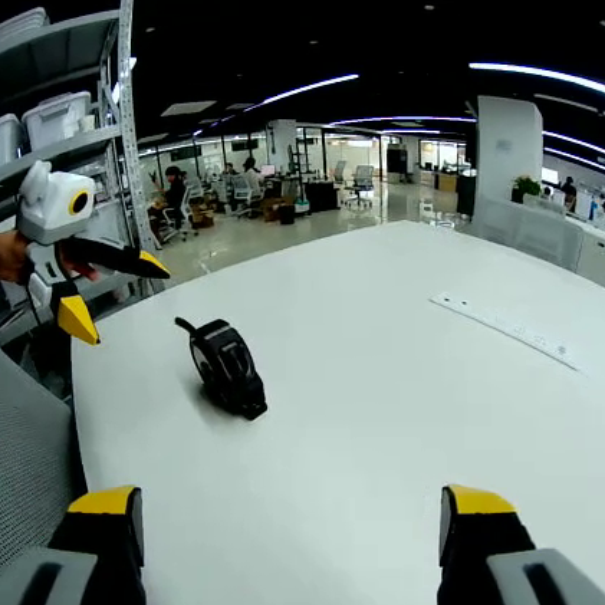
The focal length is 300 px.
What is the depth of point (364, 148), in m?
5.243
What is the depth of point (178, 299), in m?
0.592
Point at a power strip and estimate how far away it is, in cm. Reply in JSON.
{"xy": [536, 341], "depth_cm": 38.6}
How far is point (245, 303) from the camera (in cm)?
54.1
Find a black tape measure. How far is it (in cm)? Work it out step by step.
Pixel: (223, 359)
Opposite edges: (206, 324), (249, 418)
Size in the image = sqrt((249 - 206)^2 + (418 - 324)^2) = 103 px
Real size ≈ 10.9 cm
Distance = focal length * real size / size in the image = 300 * 10.9 / 103 = 31.7 cm
